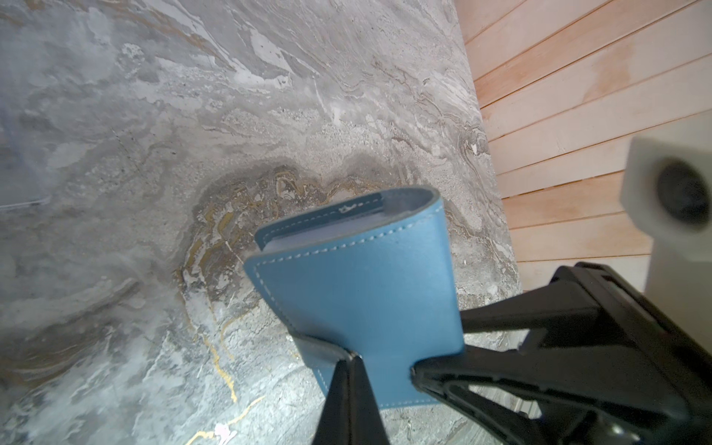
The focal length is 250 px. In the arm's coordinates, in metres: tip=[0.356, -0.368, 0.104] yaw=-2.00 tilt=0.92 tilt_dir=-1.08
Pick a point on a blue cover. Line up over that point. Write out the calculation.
Blue cover: at (357, 288)
Spot straight below the gripper: (315, 361)
Gap right in the image ≈ -0.002 m
Gap up in the image ≈ 0.029 m
Image right, in the arm's axes = (cos(yaw), sin(yaw)) = (cos(-2.00), sin(-2.00)) = (-0.416, -0.909)
Image up, in the arm's axes = (-sin(yaw), cos(yaw)) = (0.909, -0.416)
Move = gap right · image right + gap up · image up = -0.002 · (-0.416, -0.909) + 0.029 · (0.909, -0.416) = (0.027, -0.010) m
Goal = tip + move = (0.356, -0.368) + (0.027, -0.010) = (0.383, -0.378) m
Length of the move = √(0.027² + (-0.010)²) = 0.029 m
Lined up before moving (within 0.02 m)? 0.029 ≥ 0.02, so no
